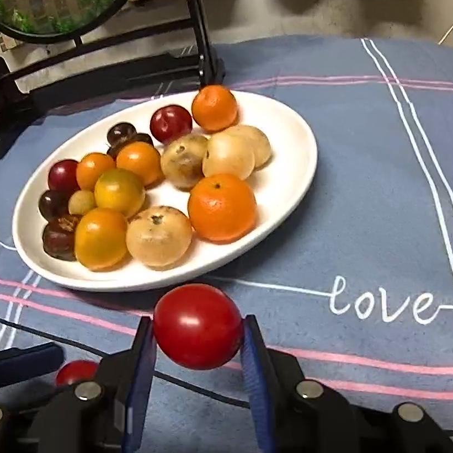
Operator: compared to the red tomato located at (197, 322), is the white plate located at (288, 168) closer to or farther from the camera?
Robot: farther
Operator: In terms of the image's left and right, which way does the blue cloth located at (448, 200) go to reach the white plate located at (288, 168)?
Robot: left
Operator: Considering only the vertical axis of the image, is the white plate located at (288, 168) down or up from the red tomato located at (197, 322)?
Robot: up
Operator: Horizontal direction for moving the red tomato located at (197, 322) to the white plate located at (288, 168)? (left/right)
Robot: right
Operator: Relative to the red tomato located at (197, 322), is the blue cloth located at (448, 200) farther from or closer to the camera?
Robot: farther
Operator: Is the red tomato located at (197, 322) down or up from the blue cloth located at (448, 200), going by the image?
Robot: down
Operator: Based on the photo, is the red tomato located at (197, 322) too wide to grip with fingers that open to 0.01 m?
Robot: yes
